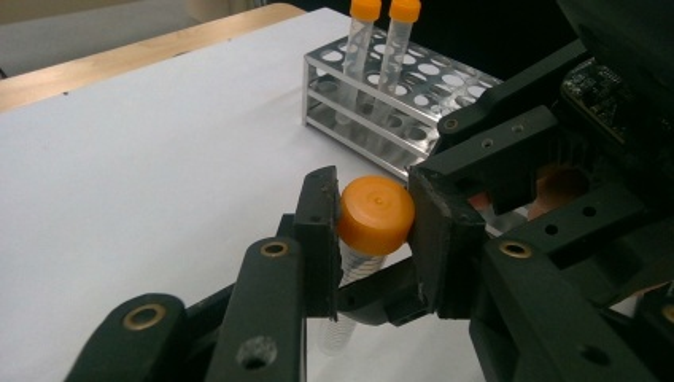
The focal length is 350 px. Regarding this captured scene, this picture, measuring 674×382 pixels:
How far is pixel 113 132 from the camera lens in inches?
11.89

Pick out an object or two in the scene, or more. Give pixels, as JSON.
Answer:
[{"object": "clear plastic tube", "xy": [342, 317]}]

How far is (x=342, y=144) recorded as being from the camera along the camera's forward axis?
1.065 ft

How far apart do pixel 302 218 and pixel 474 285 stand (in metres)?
0.04

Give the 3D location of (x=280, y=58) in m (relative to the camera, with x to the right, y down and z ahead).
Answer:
(-0.068, -0.164, 0.426)

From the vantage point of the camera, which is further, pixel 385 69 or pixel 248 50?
pixel 248 50

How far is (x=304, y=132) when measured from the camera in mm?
331

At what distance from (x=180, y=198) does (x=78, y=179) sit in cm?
8.1

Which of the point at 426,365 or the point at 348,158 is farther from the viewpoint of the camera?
the point at 348,158

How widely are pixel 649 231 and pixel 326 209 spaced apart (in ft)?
0.26

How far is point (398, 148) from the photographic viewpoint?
29.1 centimetres

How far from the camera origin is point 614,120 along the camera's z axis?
0.317ft

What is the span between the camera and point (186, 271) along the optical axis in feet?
0.72

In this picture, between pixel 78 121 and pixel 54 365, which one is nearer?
pixel 54 365

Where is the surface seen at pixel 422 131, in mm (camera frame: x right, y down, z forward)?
(69, -47, 275)

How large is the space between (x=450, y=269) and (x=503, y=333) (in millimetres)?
16

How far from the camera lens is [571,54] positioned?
11.2 cm

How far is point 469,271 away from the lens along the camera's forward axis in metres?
0.08
